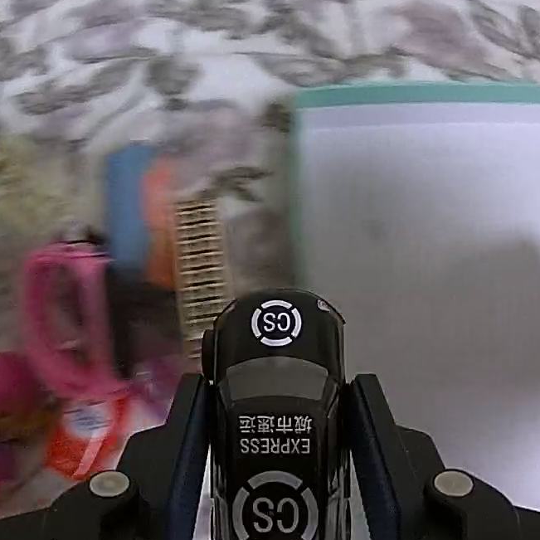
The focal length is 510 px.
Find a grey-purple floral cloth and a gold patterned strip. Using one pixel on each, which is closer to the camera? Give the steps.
Grey-purple floral cloth: pixel (128, 5), depth ≈ 30.5 cm
Gold patterned strip: pixel (204, 270), depth ≈ 21.7 cm
Comparison: 21.7 < 30.5
Answer: gold patterned strip
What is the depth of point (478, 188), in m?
0.239
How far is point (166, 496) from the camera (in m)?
0.078
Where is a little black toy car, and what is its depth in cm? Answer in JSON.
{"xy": [281, 436], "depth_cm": 9.8}
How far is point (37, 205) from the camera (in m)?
0.223
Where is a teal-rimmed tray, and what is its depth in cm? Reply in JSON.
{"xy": [493, 98], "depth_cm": 23.5}
